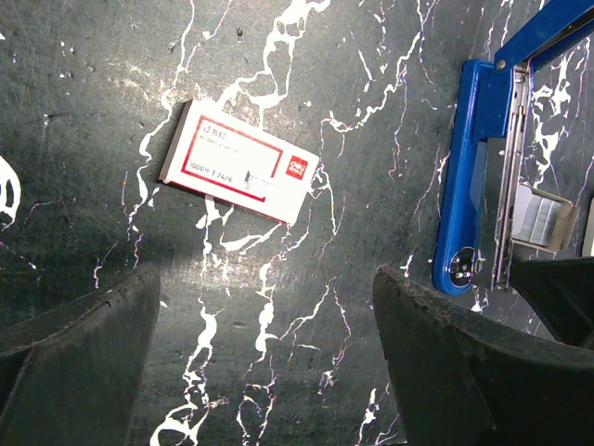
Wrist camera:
<question>How far is it from the surface at x=276, y=316 over to the surface at x=549, y=335 in inches?</question>
<answer>10.5 inches</answer>
<question>Is the surface at x=212, y=310 less than 3.6 inches away from where the picture was taken?</question>
<answer>no</answer>
<question>How much farther into the scene does the surface at x=25, y=107 lie than the surface at x=545, y=380 in inches?</question>
<answer>3.8 inches</answer>
<question>What's nearer the camera in this picture, the surface at x=530, y=341 or the surface at x=276, y=316?</question>
<answer>the surface at x=530, y=341</answer>
<question>So how far away from us is the surface at x=549, y=335 in this picture in inches?</question>
<answer>14.0 inches</answer>
<question>How far would I have to move to get from the surface at x=25, y=107 to the surface at x=488, y=239 in a straight line in inches?</question>
<answer>10.0 inches</answer>
<question>Checking: how far is the surface at x=488, y=239 from my camera right now in inches?</question>
<answer>10.0 inches</answer>
<question>Distance from the surface at x=530, y=341 to the surface at x=545, y=380 in inches?</question>
<answer>1.1 inches</answer>
